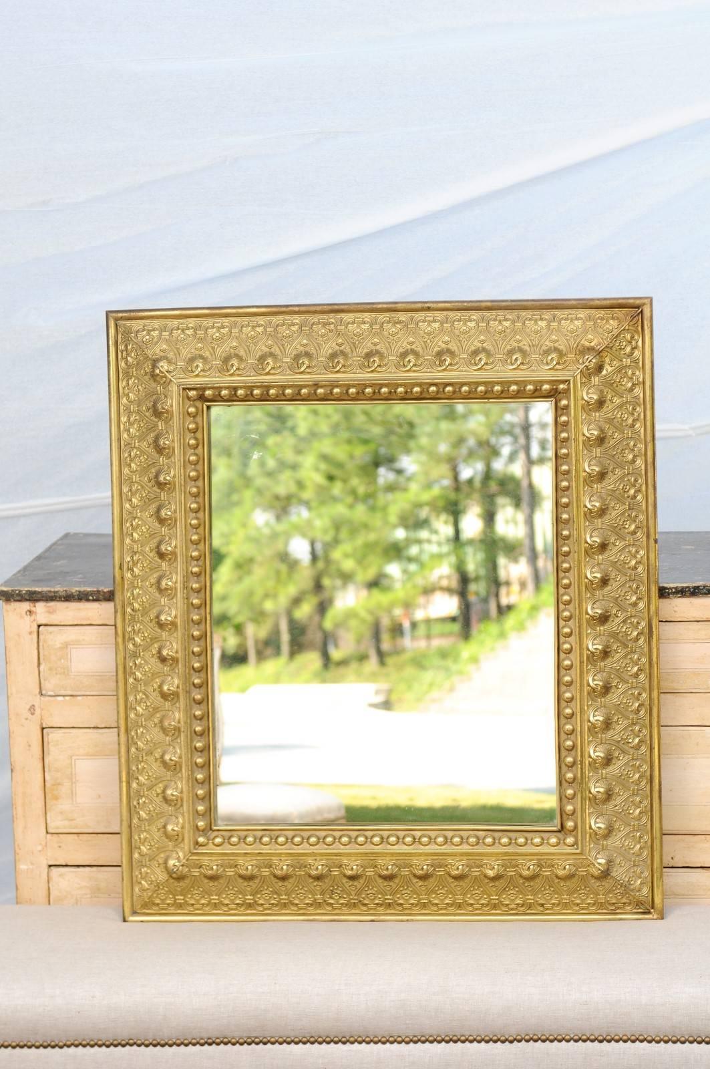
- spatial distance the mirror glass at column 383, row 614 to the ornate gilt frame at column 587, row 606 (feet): 0.9
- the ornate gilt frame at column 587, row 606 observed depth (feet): 7.2
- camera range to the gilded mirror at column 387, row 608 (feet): 7.3
